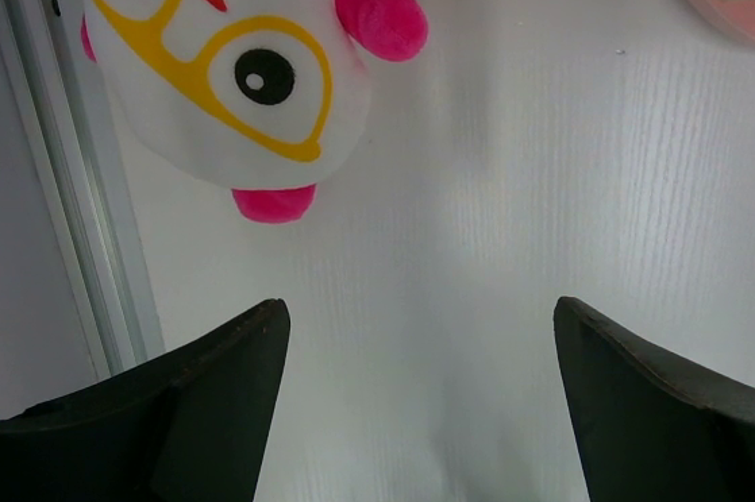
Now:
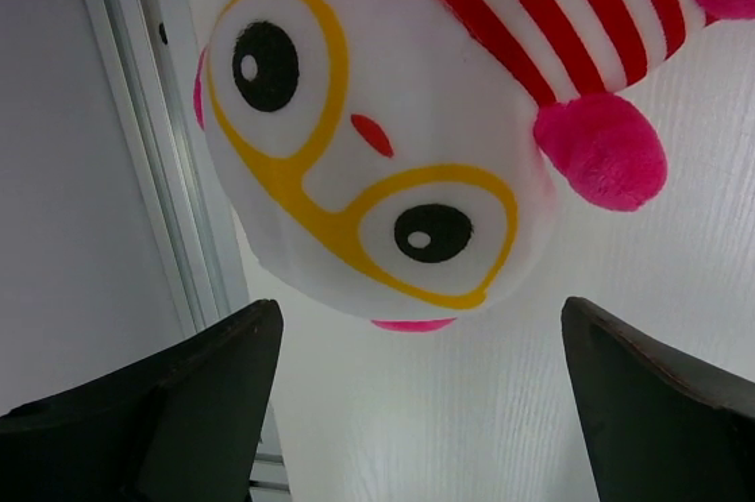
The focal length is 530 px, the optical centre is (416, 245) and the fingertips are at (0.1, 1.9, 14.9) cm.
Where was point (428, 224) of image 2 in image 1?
[260, 67]
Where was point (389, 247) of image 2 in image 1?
[233, 89]
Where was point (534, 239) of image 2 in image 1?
[353, 101]
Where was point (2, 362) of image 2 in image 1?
out of view
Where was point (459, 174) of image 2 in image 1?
[277, 24]
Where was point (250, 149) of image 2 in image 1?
[119, 16]
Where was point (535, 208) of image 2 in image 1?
[347, 71]
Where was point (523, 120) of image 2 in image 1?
out of view
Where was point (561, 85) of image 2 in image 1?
out of view
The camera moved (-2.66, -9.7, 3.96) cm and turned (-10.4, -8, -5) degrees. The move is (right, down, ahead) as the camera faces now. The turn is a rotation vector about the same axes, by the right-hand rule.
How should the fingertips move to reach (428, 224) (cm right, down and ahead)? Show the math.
Match in image 1: (260, 67)
Lens distortion: small
With the camera's turn undone = (260, 67) rotated by (10.4, 8, 5) degrees = (349, -52)
Disparity in y = -52 − 224 = -276 px
Pixels from centre = -52 − 245 = -297 px
Depth = (focal length × move down − pixels from centre × move ahead) / disparity = (530 × (-9.7) − (-297) × 3.96) / (-276) = (-5141 − (-1176.12)) / (-276) = -3964.88 / (-276) = 14.4 cm
Right of the camera = (x − centre x) × depth / focal length = (428 − 416) × 14.4 / 530 = 0.3 cm
Down from the camera = (y − centre y) × depth / focal length = (224 − 245) × 14.4 / 530 = -0.6 cm
Offset = (right, down, depth) − fingertips = (0.3, -0.6, 14.4) − (0.1, 1.9, 14.9) = (0.2, -2.5, -0.5) cm
Between the fingers? no
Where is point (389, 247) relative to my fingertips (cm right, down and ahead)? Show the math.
Match in image 1: (233, 89)
Lens distortion: small
With the camera's turn undone = (233, 89) rotated by (10.4, 8, 5) degrees = (321, -28)
Disparity in y = -28 − 247 = -275 px
Pixels from centre = -28 − 245 = -273 px
Depth = (focal length × move down − pixels from centre × move ahead) / disparity = (530 × (-9.7) − (-273) × 3.96) / (-275) = (-5141 − (-1081.08)) / (-275) = -4059.92 / (-275) = 14.8 cm
Right of the camera = (x − centre x) × depth / focal length = (389 − 416) × 14.8 / 530 = -0.8 cm
Down from the camera = (y − centre y) × depth / focal length = (247 − 245) × 14.8 / 530 = 0.1 cm
Offset = (right, down, depth) − fingertips = (-0.8, 0.1, 14.8) − (0.1, 1.9, 14.9) = (-0.9, -1.8, -0.1) cm
Between the fingers? maybe
